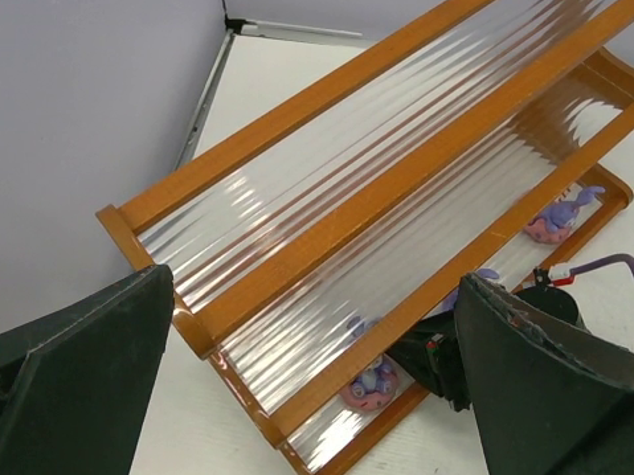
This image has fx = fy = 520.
- How far does the camera sit from the surface at (392, 384)? Tell me briefly.
- Its depth is about 0.524m.
- Is the purple bunny toy at (372, 383) nearer to the camera than the shelf at (438, 123), or the other way round? Tell me briefly.
- The shelf, I think.
- How far is the surface at (139, 166) from me, looking through this camera? Tell me briefly.
- Close to 0.621m.
